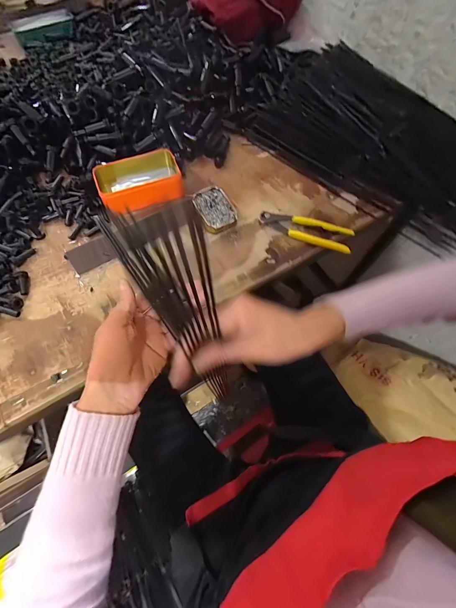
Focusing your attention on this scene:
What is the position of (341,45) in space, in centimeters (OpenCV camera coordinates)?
(23.0, -52.5, 58.3)

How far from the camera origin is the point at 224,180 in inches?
21.93

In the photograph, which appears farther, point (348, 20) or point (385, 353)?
point (385, 353)

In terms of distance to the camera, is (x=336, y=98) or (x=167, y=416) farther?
(x=336, y=98)

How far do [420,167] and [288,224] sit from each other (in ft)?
0.779

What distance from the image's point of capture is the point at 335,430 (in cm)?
45.3

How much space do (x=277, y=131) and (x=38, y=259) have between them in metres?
0.508

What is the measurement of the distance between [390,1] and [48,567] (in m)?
0.936

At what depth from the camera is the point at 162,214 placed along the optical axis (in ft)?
1.640

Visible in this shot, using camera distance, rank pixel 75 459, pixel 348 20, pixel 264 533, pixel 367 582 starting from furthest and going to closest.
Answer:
pixel 348 20 → pixel 264 533 → pixel 75 459 → pixel 367 582

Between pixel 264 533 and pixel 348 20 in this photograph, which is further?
pixel 348 20

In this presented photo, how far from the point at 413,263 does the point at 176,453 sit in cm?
74.3

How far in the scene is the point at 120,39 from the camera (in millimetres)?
645

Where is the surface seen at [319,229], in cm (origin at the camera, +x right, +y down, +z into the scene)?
(16.6, -13.5, 52.0)

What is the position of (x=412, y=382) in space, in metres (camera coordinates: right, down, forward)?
(0.496, 0.212, 0.771)

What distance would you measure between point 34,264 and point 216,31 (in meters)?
0.636

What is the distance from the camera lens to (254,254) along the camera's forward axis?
491mm

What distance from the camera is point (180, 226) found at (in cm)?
50.6

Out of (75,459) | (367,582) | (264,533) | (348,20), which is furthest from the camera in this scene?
(348,20)

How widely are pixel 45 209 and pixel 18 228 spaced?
55 millimetres

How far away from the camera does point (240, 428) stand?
1.041 meters

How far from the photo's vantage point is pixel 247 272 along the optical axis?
1.572 ft

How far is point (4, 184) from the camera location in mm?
497
